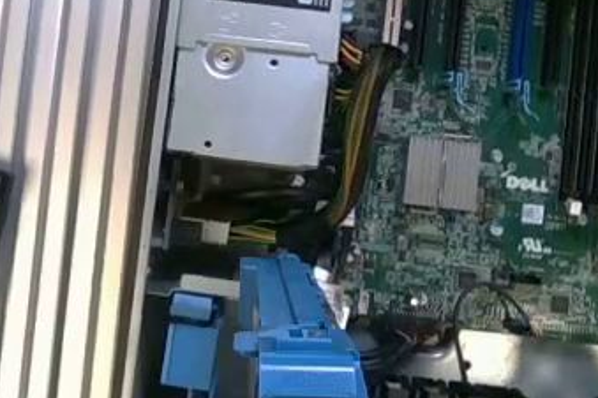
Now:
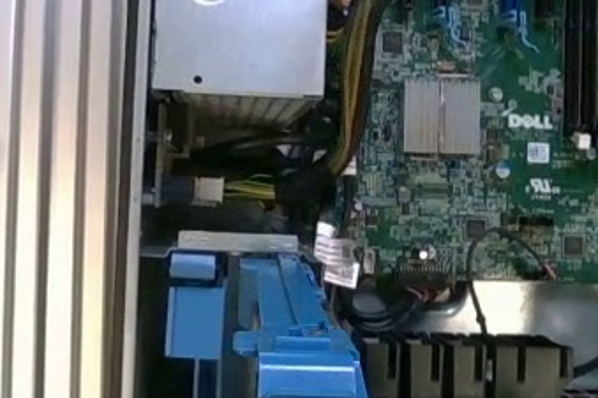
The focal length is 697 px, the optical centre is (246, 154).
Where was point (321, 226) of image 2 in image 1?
[318, 270]
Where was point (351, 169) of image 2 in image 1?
[350, 221]
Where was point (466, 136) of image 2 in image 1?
[464, 193]
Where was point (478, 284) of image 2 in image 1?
[465, 333]
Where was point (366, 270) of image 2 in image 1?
[359, 310]
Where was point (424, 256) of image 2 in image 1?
[415, 302]
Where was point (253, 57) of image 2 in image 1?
[258, 127]
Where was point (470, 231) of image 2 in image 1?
[461, 282]
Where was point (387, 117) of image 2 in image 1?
[391, 169]
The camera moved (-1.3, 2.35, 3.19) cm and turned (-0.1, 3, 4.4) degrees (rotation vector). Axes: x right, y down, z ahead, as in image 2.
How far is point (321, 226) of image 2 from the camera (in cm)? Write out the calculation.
Same point in image 1: (318, 270)
Lens distortion: small
Without the rotation = (318, 270) rotated by (0.1, -3, -4.4) degrees = (290, 264)
Parallax in y = 264 - 226 = 38 px
Pixels from centre = 264 - 154 = 110 px
Depth = (focal length * move down - pixels from centre * move ahead) / parallax = (697 * 2.35 - 110 * 3.19) / 38 = (1637.95 - 350.9) / 38 = 1287.05 / 38 = 33.9 cm
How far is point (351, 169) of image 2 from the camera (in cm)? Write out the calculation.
Same point in image 1: (350, 221)
Lens distortion: small
Without the rotation = (350, 221) rotated by (0.1, -3, -4.4) degrees = (318, 213)
Parallax in y = 213 - 169 = 44 px
Pixels from centre = 213 - 154 = 59 px
Depth = (focal length * move down - pixels from centre * move ahead) / parallax = (697 * 2.35 - 59 * 3.19) / 44 = (1637.95 - 188.21) / 44 = 1449.74 / 44 = 32.9 cm
